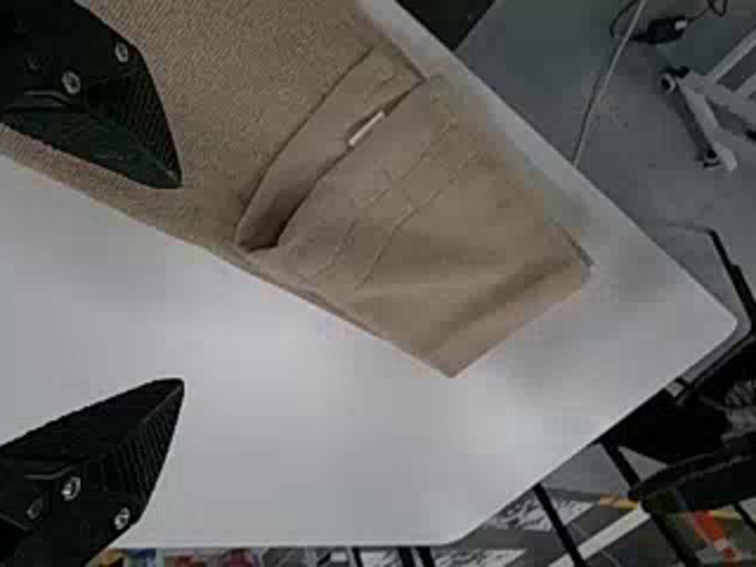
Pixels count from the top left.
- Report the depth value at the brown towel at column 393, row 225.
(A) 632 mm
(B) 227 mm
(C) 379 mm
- C
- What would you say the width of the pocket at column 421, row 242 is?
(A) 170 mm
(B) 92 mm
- A
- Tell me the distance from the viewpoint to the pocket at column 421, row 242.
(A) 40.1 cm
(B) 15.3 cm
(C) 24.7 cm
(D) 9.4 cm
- A
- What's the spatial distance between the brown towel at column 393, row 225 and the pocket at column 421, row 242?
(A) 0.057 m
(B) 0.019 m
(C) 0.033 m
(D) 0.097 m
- C
